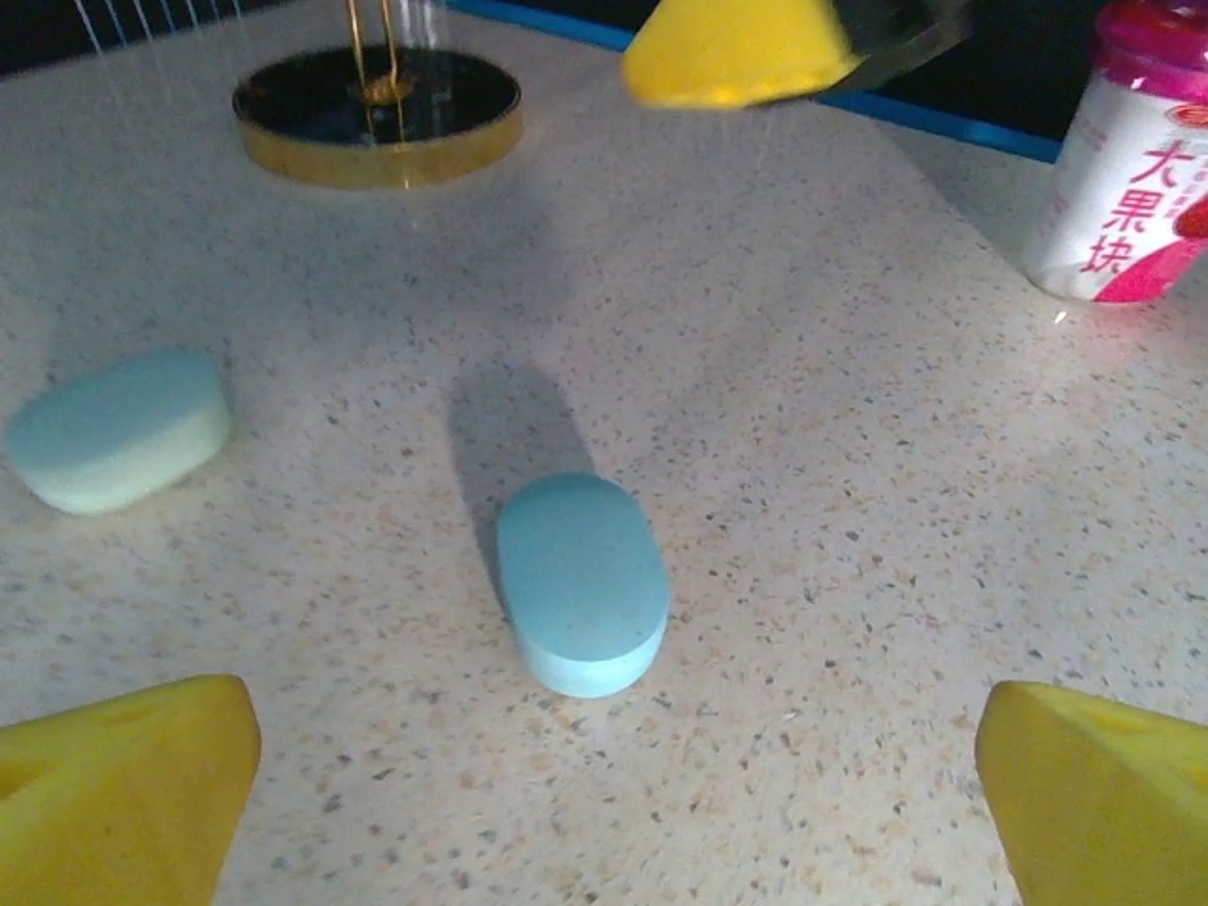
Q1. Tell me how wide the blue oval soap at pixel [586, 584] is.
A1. ~39 millimetres

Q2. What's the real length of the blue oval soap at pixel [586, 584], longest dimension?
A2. ~59 millimetres

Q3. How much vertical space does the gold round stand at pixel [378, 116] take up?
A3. ~26 millimetres

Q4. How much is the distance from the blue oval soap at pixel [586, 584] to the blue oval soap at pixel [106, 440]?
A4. ~143 millimetres

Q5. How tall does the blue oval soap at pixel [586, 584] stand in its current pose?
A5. ~27 millimetres

